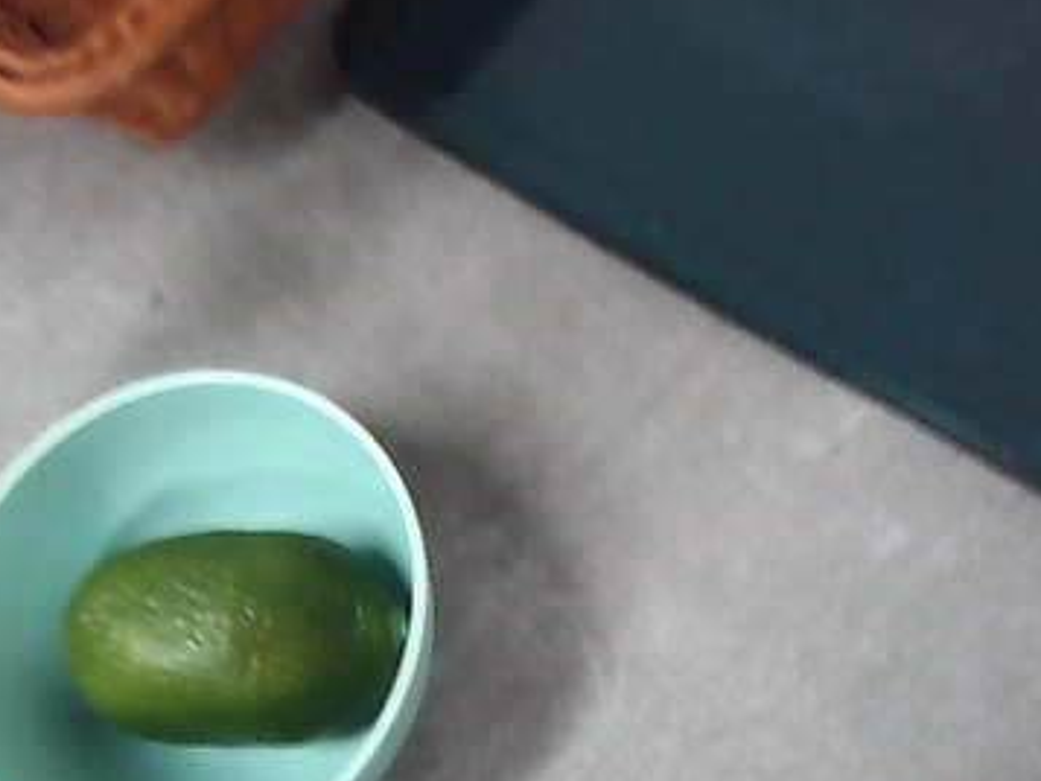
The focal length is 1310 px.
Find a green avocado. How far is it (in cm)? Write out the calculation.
Position in the image: (205, 639)
Opposite edges: (234, 531), (234, 741)
Span in the image = 741 − 531 = 210 px
Physical span ≈ 4.8 cm
Depth = focal length × physical span / span in the image = 1310 × 4.8 / 210 = 29.9 cm
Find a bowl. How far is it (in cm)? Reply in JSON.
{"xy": [211, 450], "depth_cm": 32.7}
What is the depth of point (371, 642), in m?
0.301
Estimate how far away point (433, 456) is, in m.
0.348
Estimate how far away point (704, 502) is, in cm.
32.1
